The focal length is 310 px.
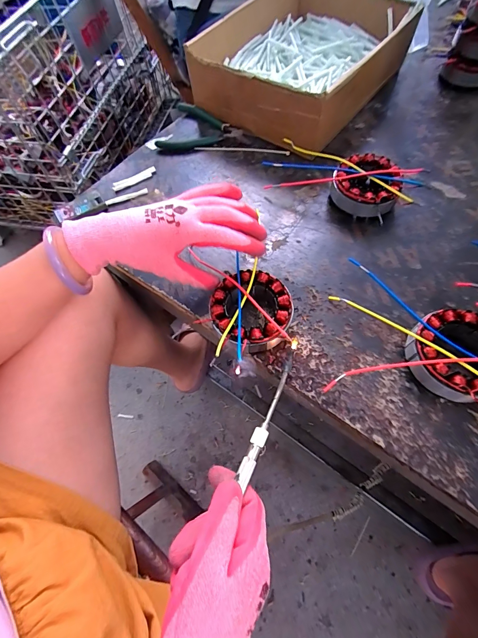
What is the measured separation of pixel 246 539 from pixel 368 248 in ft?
1.121

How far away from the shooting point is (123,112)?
1063 millimetres

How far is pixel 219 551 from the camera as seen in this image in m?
0.198

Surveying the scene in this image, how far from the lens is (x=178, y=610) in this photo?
7.12 inches

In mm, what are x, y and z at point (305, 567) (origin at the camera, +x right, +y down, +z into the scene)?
(147, 552, 693)

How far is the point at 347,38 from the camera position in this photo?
1.717ft

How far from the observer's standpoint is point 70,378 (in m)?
0.352

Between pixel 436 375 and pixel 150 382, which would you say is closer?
pixel 436 375

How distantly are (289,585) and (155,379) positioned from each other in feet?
1.939

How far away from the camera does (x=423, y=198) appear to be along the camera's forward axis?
0.429 m

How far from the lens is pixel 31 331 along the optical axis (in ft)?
1.027

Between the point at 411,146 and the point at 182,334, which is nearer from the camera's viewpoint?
the point at 411,146

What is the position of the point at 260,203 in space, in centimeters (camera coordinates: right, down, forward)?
(3.0, -16.1, 43.6)

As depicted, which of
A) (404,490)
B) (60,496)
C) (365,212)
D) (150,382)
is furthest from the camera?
(150,382)

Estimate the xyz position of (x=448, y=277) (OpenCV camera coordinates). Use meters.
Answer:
(0.248, -0.050, 0.369)

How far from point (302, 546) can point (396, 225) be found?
709 millimetres

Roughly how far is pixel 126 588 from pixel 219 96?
0.639m

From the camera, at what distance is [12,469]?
32.3 cm

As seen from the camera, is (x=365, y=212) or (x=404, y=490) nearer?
(x=365, y=212)

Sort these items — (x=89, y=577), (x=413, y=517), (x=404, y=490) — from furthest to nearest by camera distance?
(x=404, y=490) → (x=413, y=517) → (x=89, y=577)

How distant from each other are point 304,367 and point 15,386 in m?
0.302

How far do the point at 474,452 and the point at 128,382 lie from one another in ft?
2.731

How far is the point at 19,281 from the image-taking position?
0.292m
